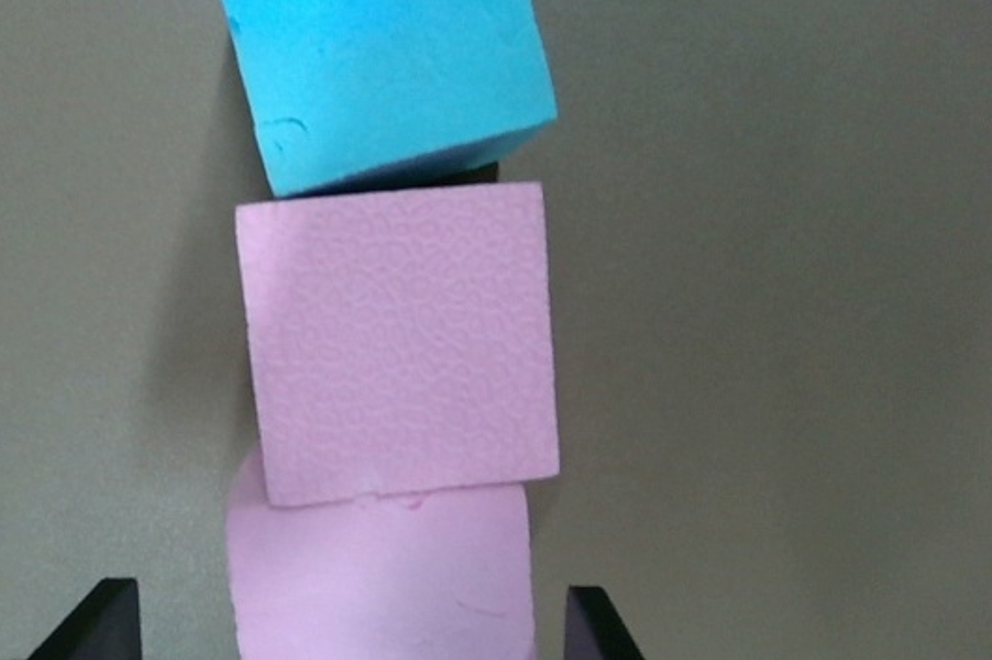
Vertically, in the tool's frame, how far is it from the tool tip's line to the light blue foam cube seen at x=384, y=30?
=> Up 125 mm.
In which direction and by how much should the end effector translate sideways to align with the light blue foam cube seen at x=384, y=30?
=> Right 8 mm.
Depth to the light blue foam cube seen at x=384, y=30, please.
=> 139 mm.
